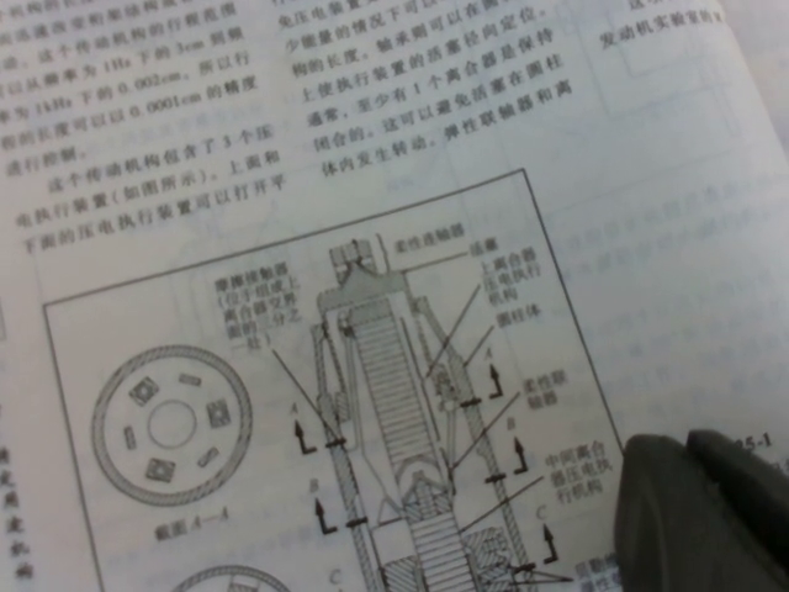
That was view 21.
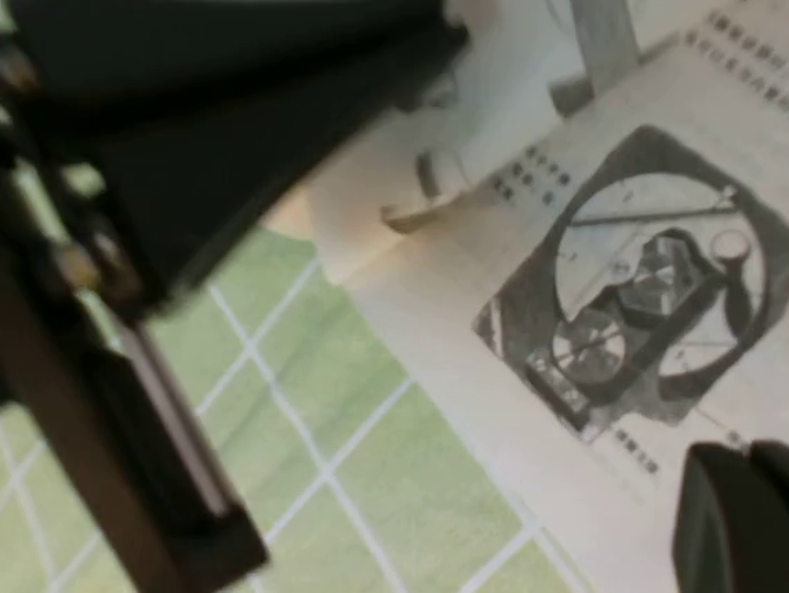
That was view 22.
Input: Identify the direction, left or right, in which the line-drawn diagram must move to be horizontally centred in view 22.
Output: Left.
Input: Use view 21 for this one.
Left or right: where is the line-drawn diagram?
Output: Left.
